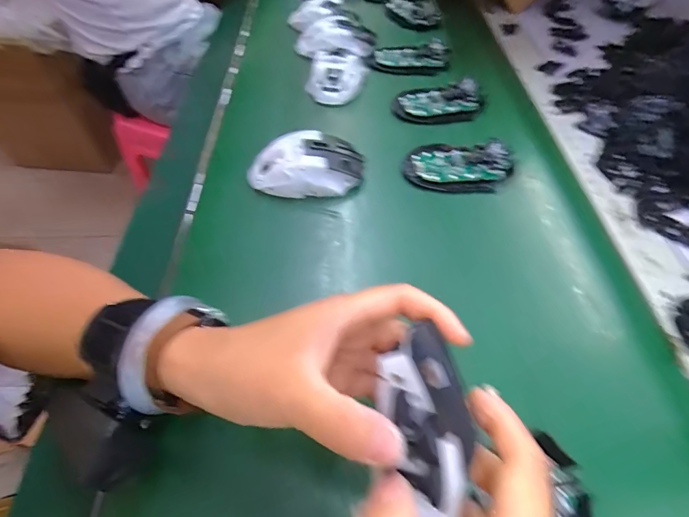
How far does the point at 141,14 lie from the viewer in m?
0.78

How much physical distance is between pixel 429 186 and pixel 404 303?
0.23 m

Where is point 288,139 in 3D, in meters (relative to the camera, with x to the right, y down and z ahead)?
(-0.056, -0.119, 0.378)

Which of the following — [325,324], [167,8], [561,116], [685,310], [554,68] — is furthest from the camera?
[167,8]

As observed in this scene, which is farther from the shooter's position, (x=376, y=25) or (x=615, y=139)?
(x=376, y=25)

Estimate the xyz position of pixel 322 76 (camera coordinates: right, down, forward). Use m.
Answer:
(-0.028, -0.227, 0.473)

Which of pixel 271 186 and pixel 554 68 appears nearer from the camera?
pixel 271 186

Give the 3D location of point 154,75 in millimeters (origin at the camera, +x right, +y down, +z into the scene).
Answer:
(-393, -378, 786)

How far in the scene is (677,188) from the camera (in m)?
0.38

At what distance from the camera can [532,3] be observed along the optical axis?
656mm

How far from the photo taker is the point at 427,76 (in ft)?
1.68

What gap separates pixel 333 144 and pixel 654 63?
434 millimetres

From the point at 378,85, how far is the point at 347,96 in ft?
0.17

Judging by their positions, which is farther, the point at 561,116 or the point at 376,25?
the point at 376,25

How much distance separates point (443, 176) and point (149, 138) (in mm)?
810

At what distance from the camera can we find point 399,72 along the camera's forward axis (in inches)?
20.06

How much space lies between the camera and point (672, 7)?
64.0 centimetres

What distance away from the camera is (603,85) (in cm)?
49.4

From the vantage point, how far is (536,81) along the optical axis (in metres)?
0.51

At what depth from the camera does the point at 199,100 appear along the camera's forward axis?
2.569 ft

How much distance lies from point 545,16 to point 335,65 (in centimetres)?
42.6

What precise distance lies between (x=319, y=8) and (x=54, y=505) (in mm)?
644

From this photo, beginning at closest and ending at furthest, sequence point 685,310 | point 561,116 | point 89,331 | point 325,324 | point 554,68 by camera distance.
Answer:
point 325,324 → point 89,331 → point 685,310 → point 561,116 → point 554,68
